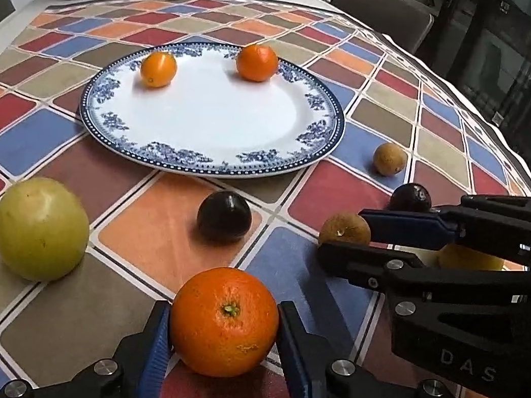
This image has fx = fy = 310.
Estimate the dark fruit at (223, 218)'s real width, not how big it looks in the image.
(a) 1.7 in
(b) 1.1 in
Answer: (b) 1.1 in
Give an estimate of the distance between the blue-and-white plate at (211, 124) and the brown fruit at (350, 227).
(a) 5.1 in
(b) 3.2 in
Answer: (a) 5.1 in
